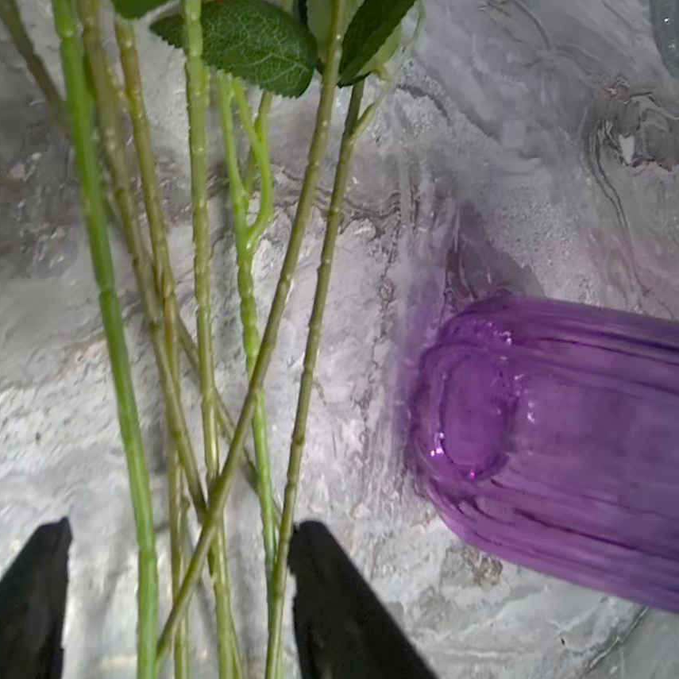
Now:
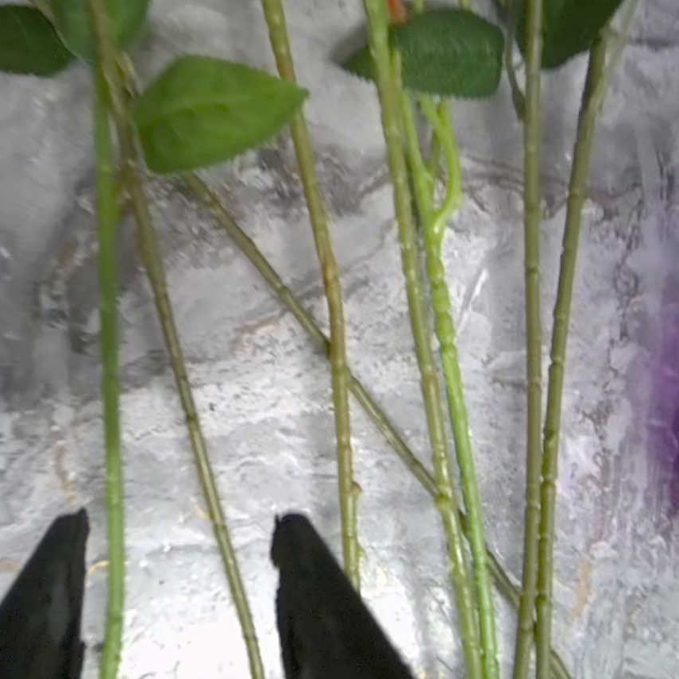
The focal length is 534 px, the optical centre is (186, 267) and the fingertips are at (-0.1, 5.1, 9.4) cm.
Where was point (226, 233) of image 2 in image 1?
[59, 235]
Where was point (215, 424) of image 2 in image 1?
[41, 456]
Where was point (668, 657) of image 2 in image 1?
[396, 583]
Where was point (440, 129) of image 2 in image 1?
[257, 145]
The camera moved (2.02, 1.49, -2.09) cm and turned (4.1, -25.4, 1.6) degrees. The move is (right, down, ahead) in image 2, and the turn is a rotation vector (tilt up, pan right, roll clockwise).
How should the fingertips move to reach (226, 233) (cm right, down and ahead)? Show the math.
Match in image 1: (59, 235)
Lens distortion: small
With the camera's turn undone = (59, 235) rotated by (-4.1, 25.4, -1.6) degrees = (300, 274)
Shift in x = 300 − 226 = 74 px
Pixels from centre = 300 − 186 = 114 px
Depth = (focal length × move right − pixels from centre × move ahead) / shift = (534 × 2.02 − 114 × (-2.09)) / 74 = (1078.68 − (-238.26)) / 74 = 1316.94 / 74 = 17.8 cm
Right of the camera = (x − centre x) × depth / focal length = (226 − 186) × 17.8 / 534 = 1.3 cm
Down from the camera = (y − centre y) × depth / focal length = (233 − 267) × 17.8 / 534 = -1.1 cm
From the fingertips = (right, down, depth) − fingertips = (1.3, -1.1, 17.8) − (-0.1, 5.1, 9.4) = (1.4, -6.2, 8.4) cm
If I closed now, would that point be between the fingertips? no
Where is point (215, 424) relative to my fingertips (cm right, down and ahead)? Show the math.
Match in image 1: (41, 456)
Lens distortion: small
With the camera's turn undone = (41, 456) rotated by (-4.1, 25.4, -1.6) degrees = (288, 498)
Shift in y = 498 − 424 = 74 px
Pixels from centre = 498 − 267 = 231 px
Depth = (focal length × move down − pixels from centre × move ahead) / shift = (534 × 1.49 − 231 × (-2.09)) / 74 = (795.66 − (-482.79)) / 74 = 1278.45 / 74 = 17.3 cm
Right of the camera ≈ 0.9 cm
Down from the camera ≈ 4.8 cm
From the fingertips = (right, down, depth) − fingertips = (0.9, 4.8, 17.3) − (-0.1, 5.1, 9.4) = (1.0, -0.3, 7.9) cm
If I closed now, would that point be between the fingertips? no
